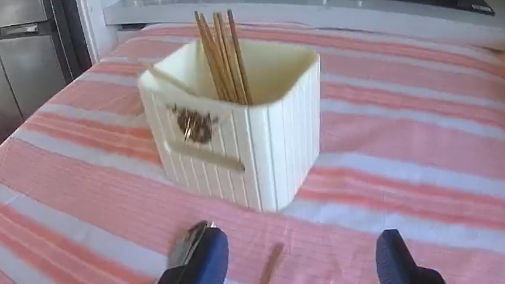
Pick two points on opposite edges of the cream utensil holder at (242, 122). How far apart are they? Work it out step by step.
Actual size ≈ 18.1 cm
Edges: (194, 191), (263, 42)
Size in pixels = √((263 − 194)² + (191 − 42)²) = 164 px
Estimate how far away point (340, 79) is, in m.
0.568
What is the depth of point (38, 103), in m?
1.062
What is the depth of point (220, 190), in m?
0.362
